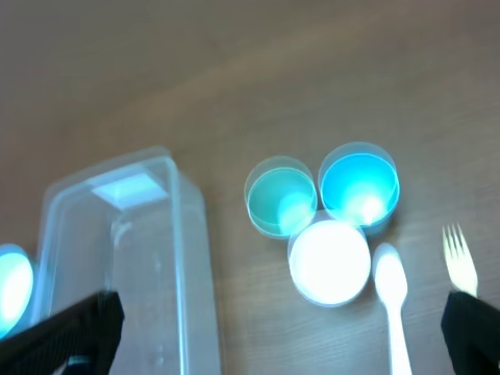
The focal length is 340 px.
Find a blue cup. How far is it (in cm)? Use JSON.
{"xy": [359, 186], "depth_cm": 37.5}
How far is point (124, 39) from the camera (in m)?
0.514
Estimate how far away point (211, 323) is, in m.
0.409
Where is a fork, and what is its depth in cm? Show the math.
Location: (459, 261)
Endpoints: (447, 265), (471, 258)
Span in pixels = √((471 - 447)² + (265 - 258)²) = 25 px
Actual span ≈ 2.5 cm
Distance = focal length × actual span / span in pixels = 340 × 2.5 / 25 = 34.0 cm
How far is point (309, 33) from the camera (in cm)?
55.1
